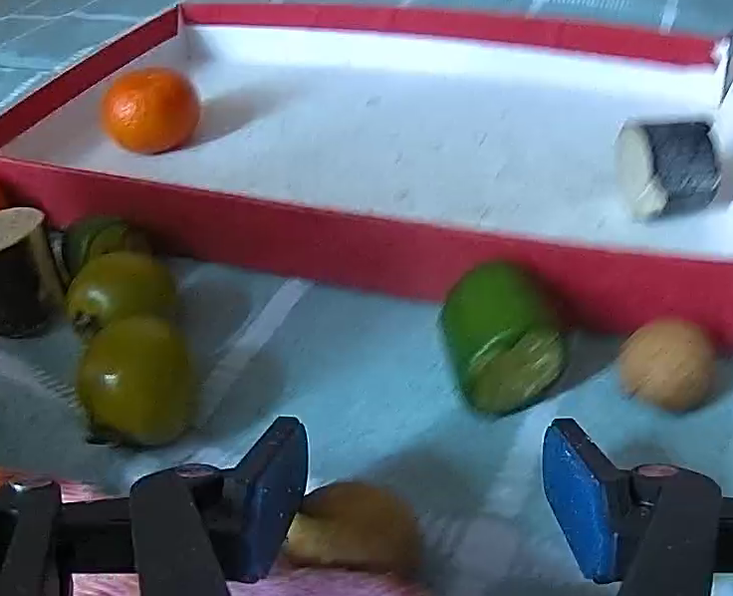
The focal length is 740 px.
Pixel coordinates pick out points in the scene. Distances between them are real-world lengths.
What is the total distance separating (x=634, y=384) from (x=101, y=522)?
15.0 cm

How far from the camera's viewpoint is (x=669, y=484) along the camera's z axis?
0.286ft

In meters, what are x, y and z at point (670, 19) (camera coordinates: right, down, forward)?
(0.204, -0.188, 0.450)

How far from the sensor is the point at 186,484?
3.58 inches

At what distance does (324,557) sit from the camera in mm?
148

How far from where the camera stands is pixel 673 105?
33.5 centimetres

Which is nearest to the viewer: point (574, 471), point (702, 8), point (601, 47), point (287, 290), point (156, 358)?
point (574, 471)

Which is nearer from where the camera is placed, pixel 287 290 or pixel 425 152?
pixel 287 290

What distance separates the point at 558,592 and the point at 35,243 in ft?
0.627

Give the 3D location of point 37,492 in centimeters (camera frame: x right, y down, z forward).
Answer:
(-4.1, 2.4, 8.4)

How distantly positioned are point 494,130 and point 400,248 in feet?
0.419

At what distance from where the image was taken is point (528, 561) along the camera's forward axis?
16.5 cm

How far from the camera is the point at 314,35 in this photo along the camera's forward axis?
395mm

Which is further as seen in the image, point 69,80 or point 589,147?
point 69,80

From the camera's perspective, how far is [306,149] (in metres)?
0.326

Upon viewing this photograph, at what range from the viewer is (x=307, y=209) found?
0.227 meters

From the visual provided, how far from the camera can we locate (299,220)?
23.0 cm

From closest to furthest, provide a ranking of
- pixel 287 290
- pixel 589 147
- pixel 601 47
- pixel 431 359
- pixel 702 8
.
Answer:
pixel 431 359
pixel 287 290
pixel 589 147
pixel 601 47
pixel 702 8

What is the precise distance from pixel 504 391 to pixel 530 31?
229 millimetres

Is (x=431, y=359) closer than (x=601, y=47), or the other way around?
(x=431, y=359)

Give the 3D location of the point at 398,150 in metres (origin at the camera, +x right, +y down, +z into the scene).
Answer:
(0.014, -0.064, 0.319)

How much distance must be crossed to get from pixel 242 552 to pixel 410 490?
100 millimetres

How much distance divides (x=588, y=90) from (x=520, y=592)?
0.266 meters
